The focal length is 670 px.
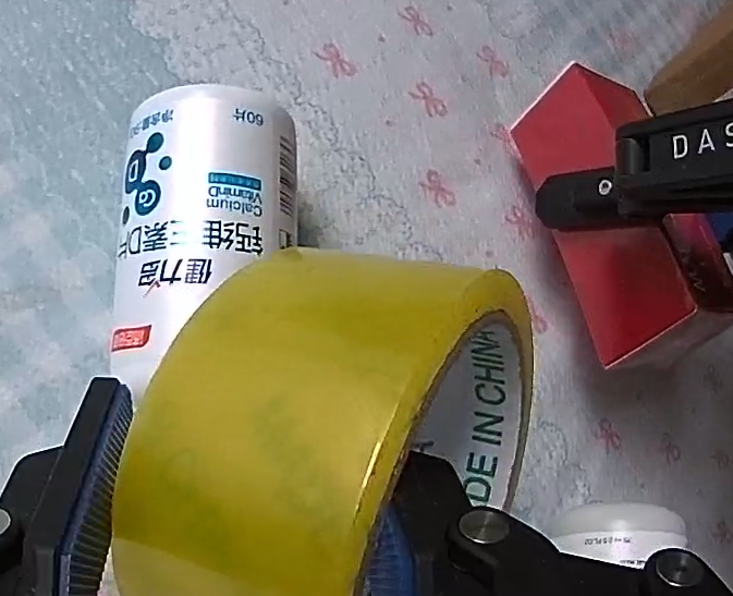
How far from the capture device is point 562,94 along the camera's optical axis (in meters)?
0.236

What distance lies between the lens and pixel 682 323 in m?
0.195

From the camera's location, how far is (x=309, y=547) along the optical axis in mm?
84

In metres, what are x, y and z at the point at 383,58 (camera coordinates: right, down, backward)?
(0.009, -0.093, -0.253)

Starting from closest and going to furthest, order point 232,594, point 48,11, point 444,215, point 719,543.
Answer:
point 232,594
point 48,11
point 444,215
point 719,543

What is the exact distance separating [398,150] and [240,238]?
0.337 ft

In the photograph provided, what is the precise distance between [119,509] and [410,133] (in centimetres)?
18.7

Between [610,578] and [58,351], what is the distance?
0.152 meters

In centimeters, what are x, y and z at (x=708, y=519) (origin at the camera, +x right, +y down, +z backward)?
(16.5, 10.5, -27.6)

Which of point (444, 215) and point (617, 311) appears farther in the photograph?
point (444, 215)

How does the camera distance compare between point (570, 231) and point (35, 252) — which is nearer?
point (35, 252)

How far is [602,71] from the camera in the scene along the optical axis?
0.318m

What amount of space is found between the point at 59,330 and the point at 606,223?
0.173 metres

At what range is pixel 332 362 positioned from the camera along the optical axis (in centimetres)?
9.1

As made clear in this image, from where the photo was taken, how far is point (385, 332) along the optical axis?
9.4 cm

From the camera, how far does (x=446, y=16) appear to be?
27.6 centimetres

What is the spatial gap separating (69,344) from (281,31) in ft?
0.458

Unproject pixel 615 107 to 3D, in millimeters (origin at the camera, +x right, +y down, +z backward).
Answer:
(97, -69, -236)

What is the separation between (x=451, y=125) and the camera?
260 millimetres

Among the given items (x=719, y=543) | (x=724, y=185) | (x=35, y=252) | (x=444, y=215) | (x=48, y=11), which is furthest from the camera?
(x=719, y=543)

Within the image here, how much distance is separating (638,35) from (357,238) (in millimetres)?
239

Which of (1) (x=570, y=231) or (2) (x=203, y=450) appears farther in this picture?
(1) (x=570, y=231)

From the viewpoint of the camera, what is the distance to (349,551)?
0.082 m
